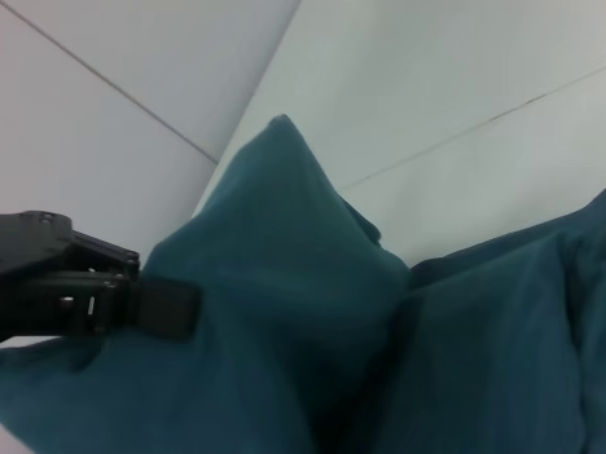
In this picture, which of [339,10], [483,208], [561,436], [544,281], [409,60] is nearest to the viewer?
[561,436]

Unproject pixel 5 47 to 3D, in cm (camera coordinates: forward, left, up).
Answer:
(100.7, 37.3, 22.6)

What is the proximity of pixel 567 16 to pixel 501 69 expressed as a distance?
2.29 inches

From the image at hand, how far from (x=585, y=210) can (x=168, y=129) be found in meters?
0.792

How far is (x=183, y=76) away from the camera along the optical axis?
3.722 ft

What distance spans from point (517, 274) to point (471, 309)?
3.0 centimetres

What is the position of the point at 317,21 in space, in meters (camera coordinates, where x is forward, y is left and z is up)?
(1.108, -0.021, 0.288)

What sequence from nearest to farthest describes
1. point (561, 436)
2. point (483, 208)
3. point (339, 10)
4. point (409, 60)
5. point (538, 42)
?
point (561, 436) → point (483, 208) → point (538, 42) → point (409, 60) → point (339, 10)

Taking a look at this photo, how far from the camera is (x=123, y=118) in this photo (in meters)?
1.076

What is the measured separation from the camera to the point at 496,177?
49.9cm

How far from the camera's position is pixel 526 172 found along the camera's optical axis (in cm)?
47.6

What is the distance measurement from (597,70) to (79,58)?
0.759 m

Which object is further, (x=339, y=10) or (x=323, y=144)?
(x=339, y=10)

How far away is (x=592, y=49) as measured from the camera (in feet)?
1.635

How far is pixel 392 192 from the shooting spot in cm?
60.7

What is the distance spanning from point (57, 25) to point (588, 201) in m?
0.828

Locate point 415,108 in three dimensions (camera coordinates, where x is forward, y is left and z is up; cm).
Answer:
(66.6, -9.5, 10.1)

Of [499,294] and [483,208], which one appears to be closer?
[499,294]

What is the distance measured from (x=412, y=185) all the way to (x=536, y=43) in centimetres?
13.3

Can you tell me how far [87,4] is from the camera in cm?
107.4

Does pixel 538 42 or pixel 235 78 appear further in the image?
pixel 235 78

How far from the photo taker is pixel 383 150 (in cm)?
66.7

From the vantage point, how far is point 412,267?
0.508 metres
